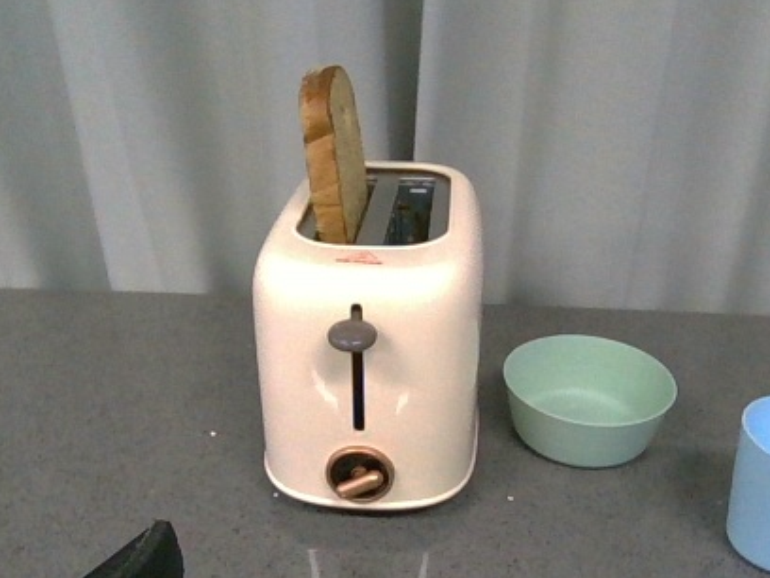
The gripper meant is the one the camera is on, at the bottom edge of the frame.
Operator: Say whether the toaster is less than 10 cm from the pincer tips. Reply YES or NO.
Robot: NO
